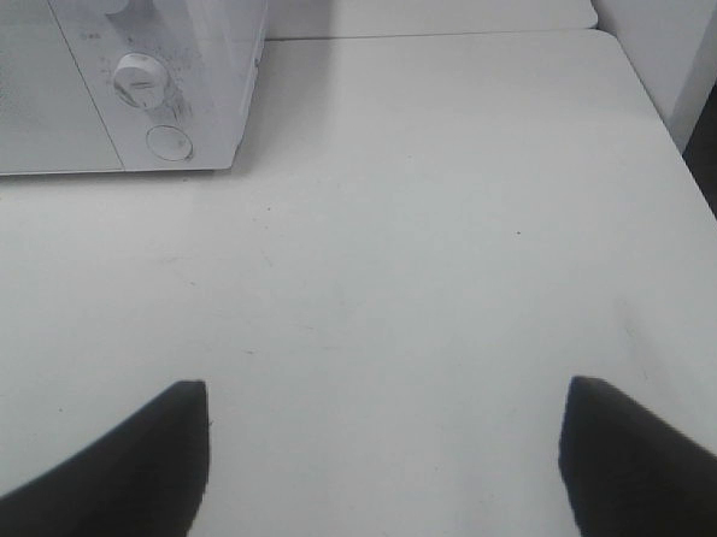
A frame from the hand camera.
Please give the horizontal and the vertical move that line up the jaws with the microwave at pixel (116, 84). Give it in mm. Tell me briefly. It needs 187 mm to the left and 38 mm up.
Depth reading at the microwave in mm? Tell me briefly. Close to 439 mm.
